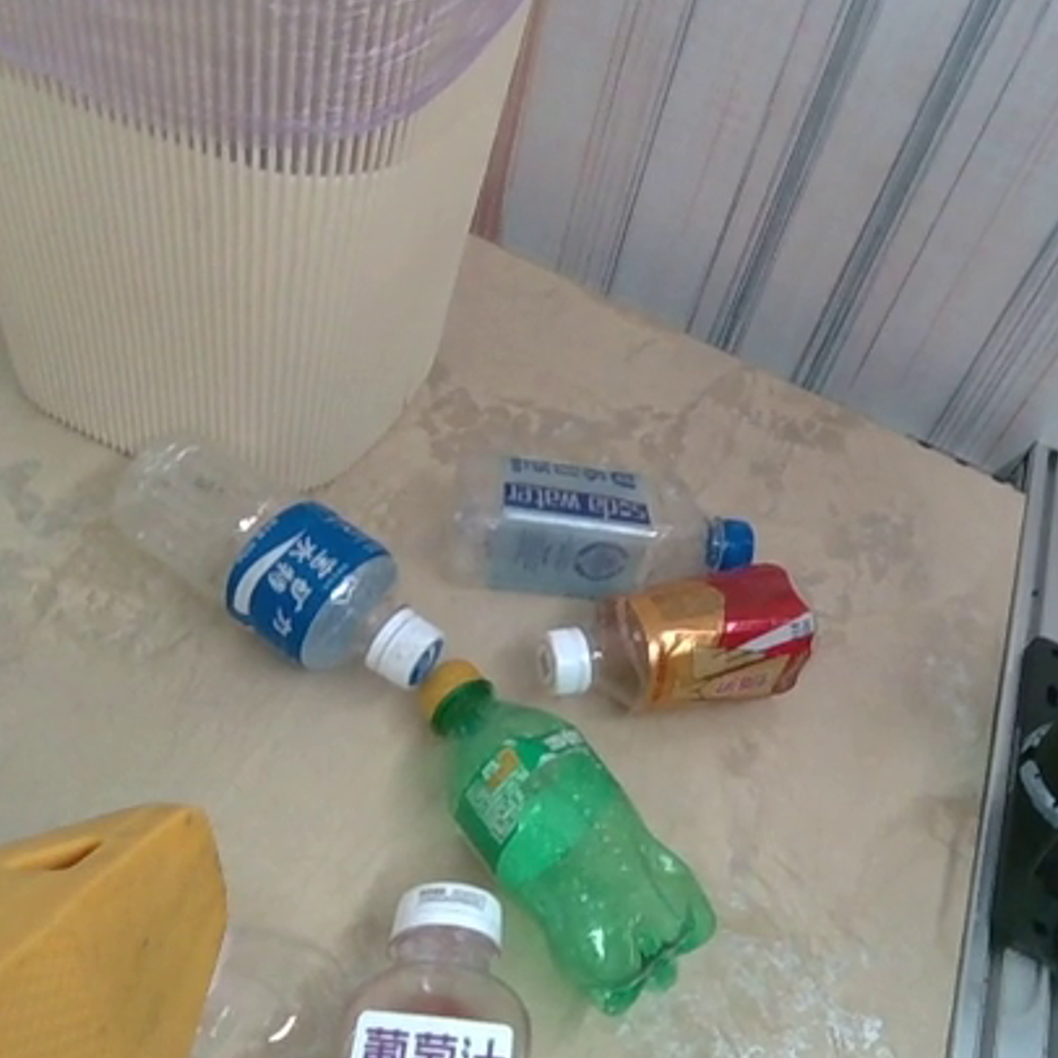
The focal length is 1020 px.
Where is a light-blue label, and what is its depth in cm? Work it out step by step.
Location: (298, 558)
Endpoints: (253, 629), (341, 519)
Apparent size = √((341 - 253)² + (629 - 519)²) = 141 px
Real size ≈ 6.0 cm
Distance = focal length × real size / apparent size = 1020 × 6.0 / 141 = 43.4 cm
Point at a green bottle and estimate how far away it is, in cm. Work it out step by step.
Location: (543, 806)
Endpoints: (495, 873), (613, 779)
Apparent size = √((613 - 495)² + (873 - 779)²) = 151 px
Real size ≈ 5.8 cm
Distance = focal length × real size / apparent size = 1020 × 5.8 / 151 = 39.2 cm
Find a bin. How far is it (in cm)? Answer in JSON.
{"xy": [222, 97], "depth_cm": 37.6}
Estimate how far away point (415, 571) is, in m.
0.527
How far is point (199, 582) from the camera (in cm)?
45.9
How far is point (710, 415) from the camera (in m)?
0.692
